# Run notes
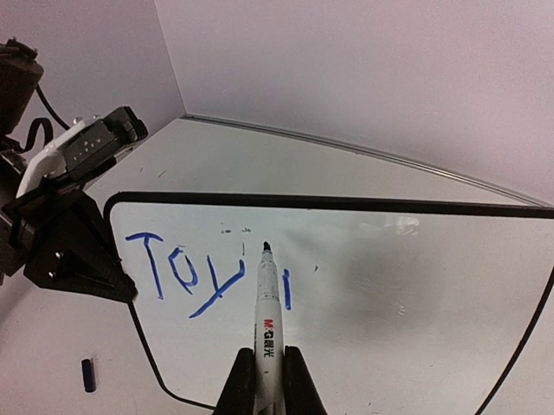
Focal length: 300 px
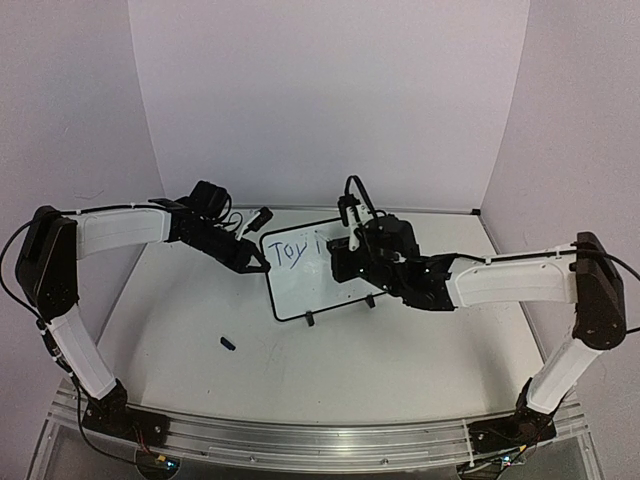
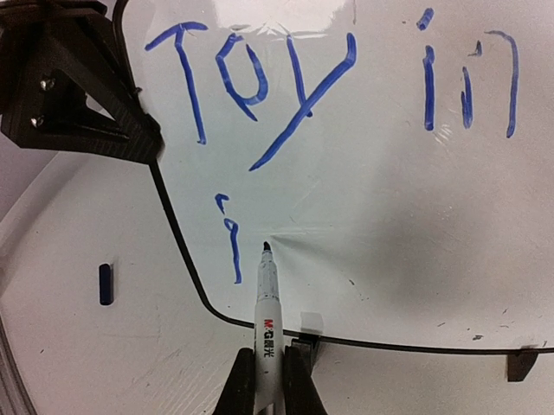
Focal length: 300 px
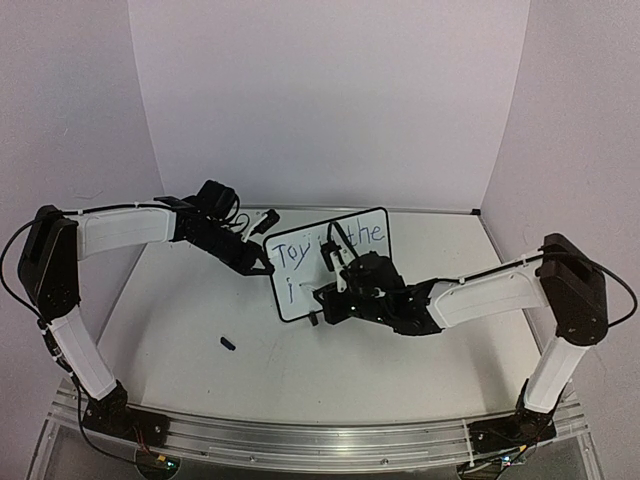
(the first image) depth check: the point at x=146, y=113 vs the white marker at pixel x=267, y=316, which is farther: The point at x=146, y=113
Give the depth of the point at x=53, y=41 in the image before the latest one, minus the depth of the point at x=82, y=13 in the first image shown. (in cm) -34.0 centimetres
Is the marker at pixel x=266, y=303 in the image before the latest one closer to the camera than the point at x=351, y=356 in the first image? Yes
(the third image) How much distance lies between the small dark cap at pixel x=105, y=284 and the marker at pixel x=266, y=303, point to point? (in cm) 23.9 centimetres
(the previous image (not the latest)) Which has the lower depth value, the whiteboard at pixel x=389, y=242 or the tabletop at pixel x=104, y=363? The whiteboard
